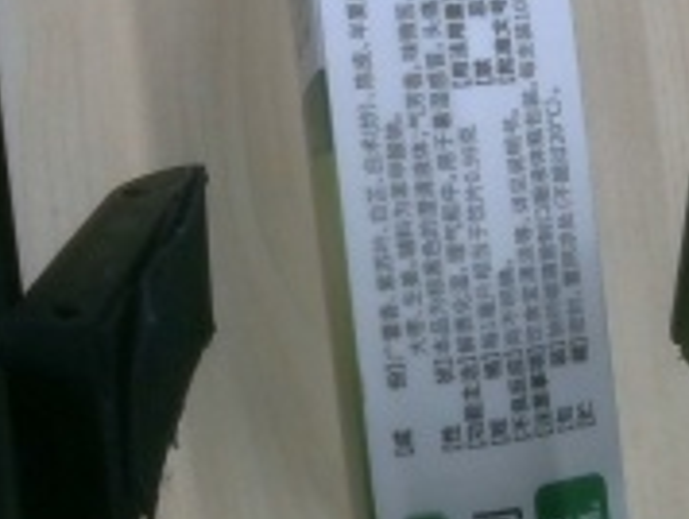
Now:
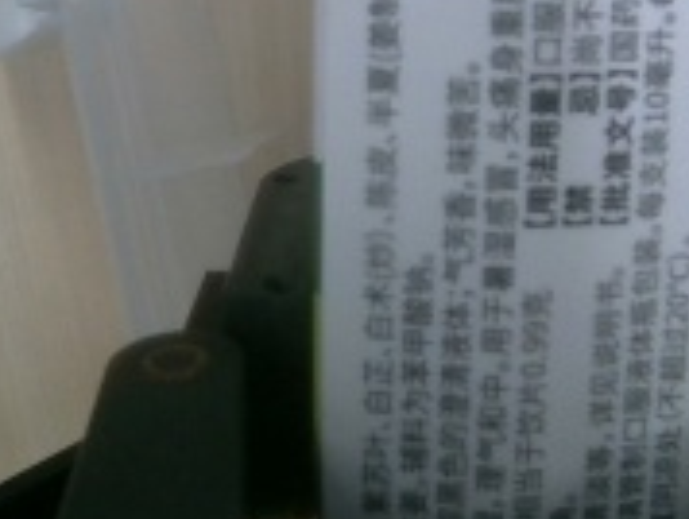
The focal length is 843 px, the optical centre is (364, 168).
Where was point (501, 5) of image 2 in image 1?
moved
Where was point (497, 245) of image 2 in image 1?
moved
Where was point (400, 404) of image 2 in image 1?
moved
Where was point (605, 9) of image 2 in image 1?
moved
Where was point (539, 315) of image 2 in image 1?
moved
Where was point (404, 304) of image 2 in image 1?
moved
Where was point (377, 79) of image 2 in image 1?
moved
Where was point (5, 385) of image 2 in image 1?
out of view
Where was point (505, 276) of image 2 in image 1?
moved
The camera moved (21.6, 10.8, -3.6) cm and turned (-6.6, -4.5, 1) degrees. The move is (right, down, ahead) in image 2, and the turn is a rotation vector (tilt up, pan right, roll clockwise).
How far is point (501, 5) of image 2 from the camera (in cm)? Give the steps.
Same point in image 1: it moved, so can't triangulate
Estimated depth ≈ 6.1 cm
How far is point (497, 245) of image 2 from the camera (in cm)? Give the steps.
Same point in image 1: it moved, so can't triangulate
Estimated depth ≈ 6.4 cm
